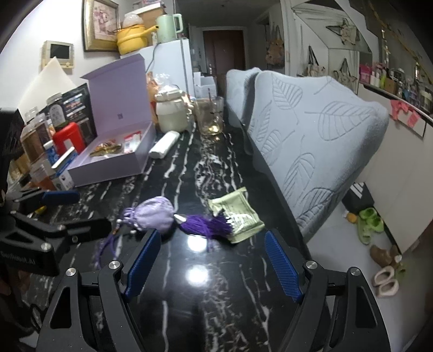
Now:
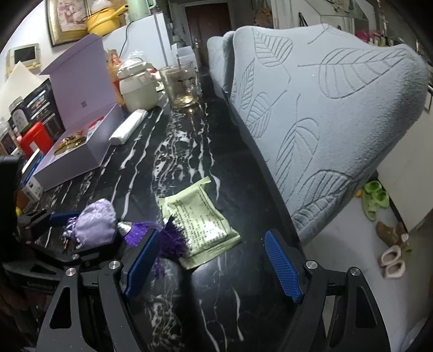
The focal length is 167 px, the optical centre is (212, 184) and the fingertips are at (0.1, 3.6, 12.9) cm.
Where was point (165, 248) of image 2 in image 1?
[217, 230]
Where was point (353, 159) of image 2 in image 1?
[335, 179]
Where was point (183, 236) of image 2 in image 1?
[230, 222]
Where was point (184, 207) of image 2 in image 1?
[227, 205]
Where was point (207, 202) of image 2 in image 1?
[245, 202]
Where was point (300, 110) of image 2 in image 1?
[303, 147]
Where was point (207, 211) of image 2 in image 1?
[244, 208]
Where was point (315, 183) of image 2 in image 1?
[311, 197]
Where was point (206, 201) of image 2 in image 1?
[244, 202]
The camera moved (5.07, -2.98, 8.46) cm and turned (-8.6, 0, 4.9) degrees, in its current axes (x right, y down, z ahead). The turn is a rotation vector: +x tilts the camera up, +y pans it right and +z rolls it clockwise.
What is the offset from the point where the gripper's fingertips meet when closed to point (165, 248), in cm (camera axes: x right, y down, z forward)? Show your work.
In image 1: (217, 230)
Lens distortion: too large to triangulate
Depth by eye ≈ 13.5 cm
Right of the camera ≈ -4.2 cm
Down from the camera ≈ 5.6 cm
Offset = (right, down, depth) - fingertips = (-4.2, 5.6, 13.5) - (0.1, 3.6, 12.9) = (-4.3, 2.0, 0.6) cm
Between the fingers? no
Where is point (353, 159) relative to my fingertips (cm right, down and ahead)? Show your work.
In image 1: (335, 179)
Lens distortion: significant, but it mostly cancels in the depth
Corrected for the turn = (335, 179) rotated by (8.6, 0, -4.9) degrees = (336, 143)
Disparity in x = 336 - 353 = -17 px
Pixels from centre = 336 - 212 = 124 px
Depth = (focal length * move right - pixels from centre * move ahead) / disparity = (167 * 5.07 - 124 * 8.46) / (-17) = (846.69 - 1049.04) / (-17) = -202.35 / (-17) = 11.9 cm
Right of the camera ≈ 13.7 cm
Down from the camera ≈ -2.5 cm
Offset = (right, down, depth) - fingertips = (13.7, -2.5, 11.9) - (0.1, 3.6, 12.9) = (13.6, -6.1, -1.0) cm
Between the fingers? no
